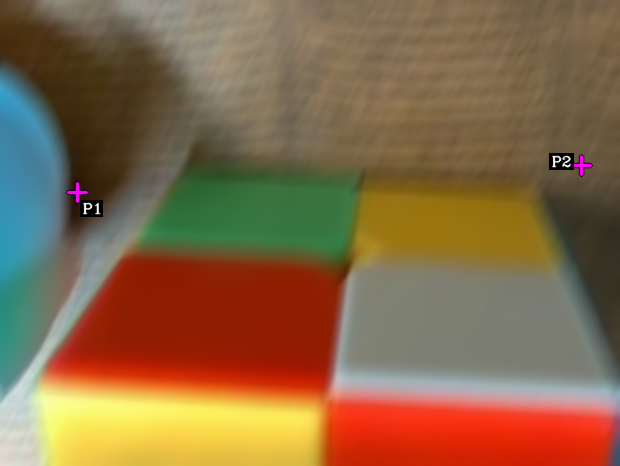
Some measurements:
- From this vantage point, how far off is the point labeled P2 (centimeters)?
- 10.6cm.
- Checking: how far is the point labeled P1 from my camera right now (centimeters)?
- 11.6cm.
